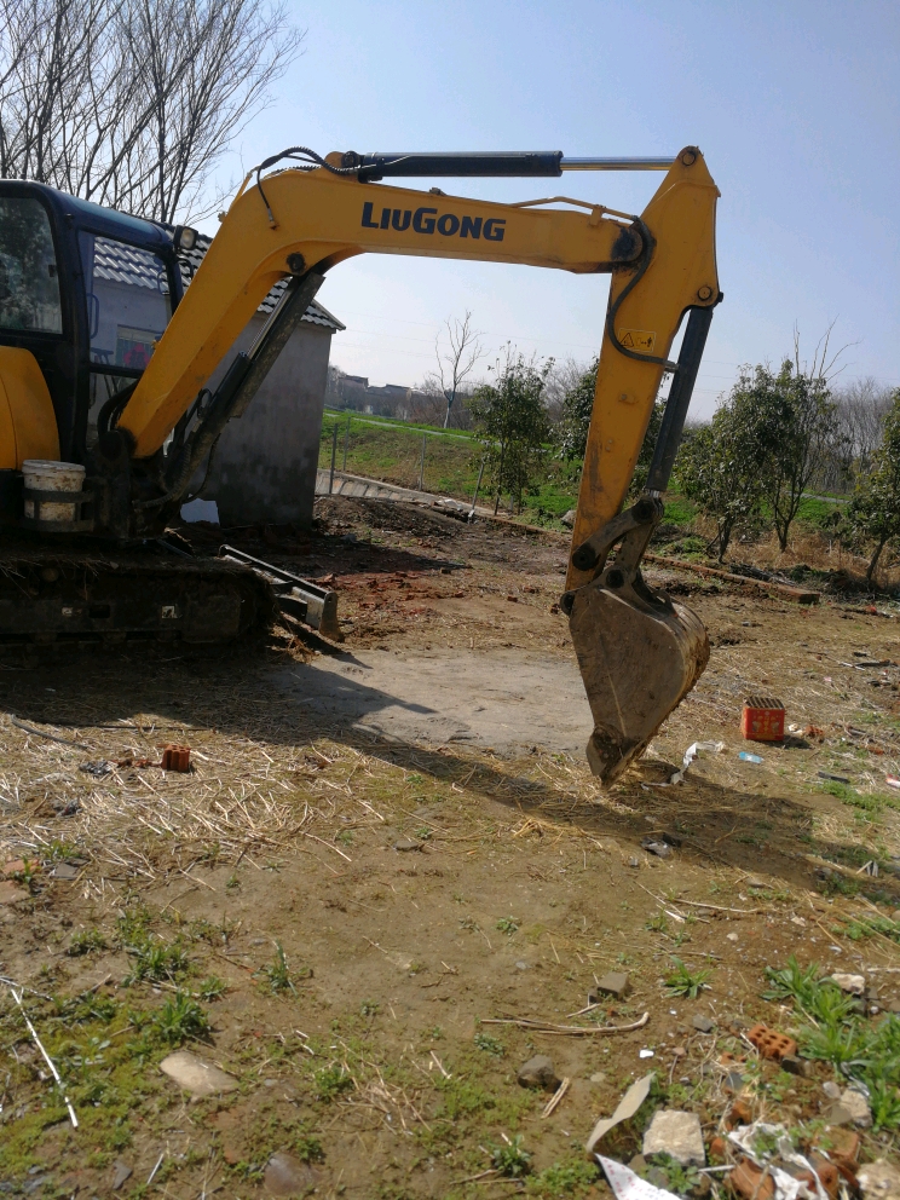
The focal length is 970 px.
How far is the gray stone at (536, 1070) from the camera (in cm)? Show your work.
Edge pixels: (517, 1080), (560, 1080)
Real span ≈ 13.6 cm
Span in the image = 560 - 517 = 43 px
Depth = focal length × real span / span in the image = 970 × 13.6 / 43 = 306.8 cm
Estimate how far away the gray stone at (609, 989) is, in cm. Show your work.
Edge pixels: (590, 990), (629, 990)
Real span ≈ 14.5 cm
Span in the image = 629 - 590 = 39 px
Depth = focal length × real span / span in the image = 970 × 14.5 / 39 = 360.6 cm
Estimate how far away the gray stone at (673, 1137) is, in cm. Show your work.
Edge pixels: (643, 1137), (702, 1137)
Real span ≈ 17.2 cm
Span in the image = 702 - 643 = 59 px
Depth = focal length × real span / span in the image = 970 × 17.2 / 59 = 282.8 cm
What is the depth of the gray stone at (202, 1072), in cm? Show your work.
Edge pixels: (168, 1055), (229, 1092)
Real span ≈ 21.5 cm
Span in the image = √((229 - 168)² + (1092 - 1055)²) = 71 px
Depth = focal length × real span / span in the image = 970 × 21.5 / 71 = 293.7 cm
